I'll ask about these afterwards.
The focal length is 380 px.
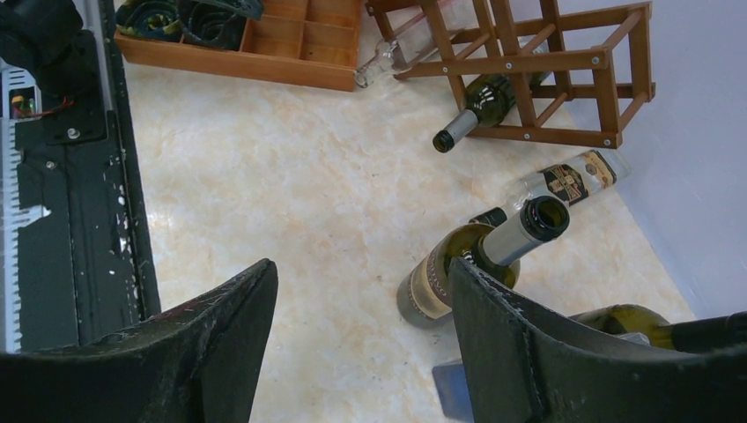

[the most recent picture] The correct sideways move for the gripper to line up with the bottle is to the right.
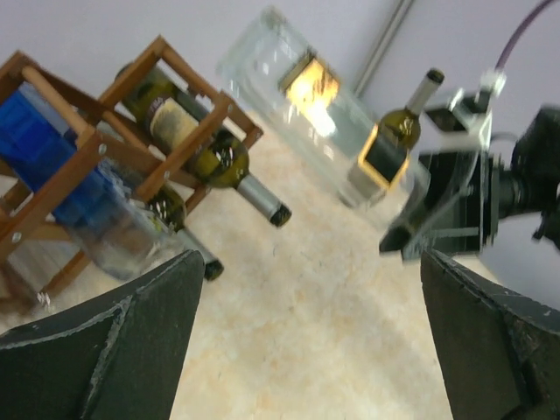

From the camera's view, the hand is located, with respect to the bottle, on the right.
